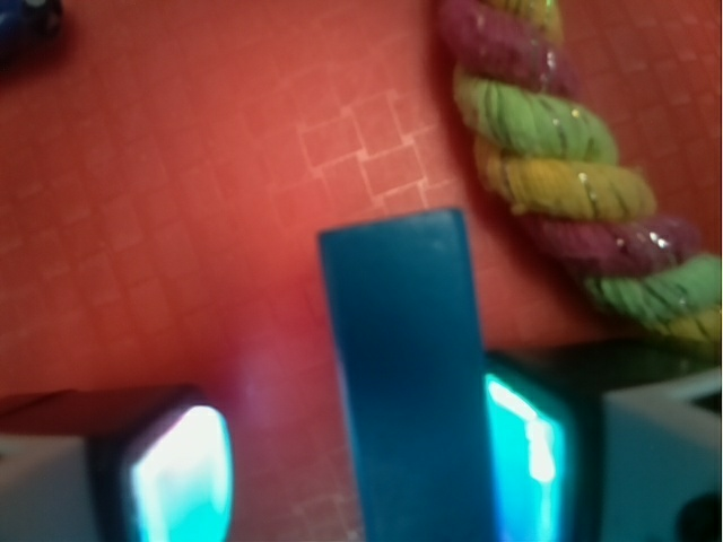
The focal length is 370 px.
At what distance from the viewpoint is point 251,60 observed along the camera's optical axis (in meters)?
0.07

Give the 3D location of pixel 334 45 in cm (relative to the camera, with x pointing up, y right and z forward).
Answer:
(4.1, -0.2, 6.4)

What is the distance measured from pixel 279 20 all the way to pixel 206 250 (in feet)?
0.14

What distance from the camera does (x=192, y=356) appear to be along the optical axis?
67 mm

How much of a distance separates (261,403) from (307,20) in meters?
0.07

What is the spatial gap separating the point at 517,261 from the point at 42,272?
88 mm

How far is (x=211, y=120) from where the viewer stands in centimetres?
6.5

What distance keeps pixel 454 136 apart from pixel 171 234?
0.05 m

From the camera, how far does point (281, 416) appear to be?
0.222 feet

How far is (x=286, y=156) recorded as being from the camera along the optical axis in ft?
0.21

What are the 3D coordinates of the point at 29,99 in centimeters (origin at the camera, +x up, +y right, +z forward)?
(3.4, -6.0, 6.5)

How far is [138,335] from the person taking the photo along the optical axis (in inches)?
2.64

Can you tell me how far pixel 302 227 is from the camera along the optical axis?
0.217ft

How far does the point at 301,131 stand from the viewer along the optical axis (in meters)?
0.07

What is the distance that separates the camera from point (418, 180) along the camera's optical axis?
0.07 meters

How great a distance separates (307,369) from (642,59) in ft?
0.28

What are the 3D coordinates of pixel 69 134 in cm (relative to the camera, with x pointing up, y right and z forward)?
(2.6, -5.1, 6.5)

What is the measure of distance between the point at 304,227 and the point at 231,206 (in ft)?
0.04
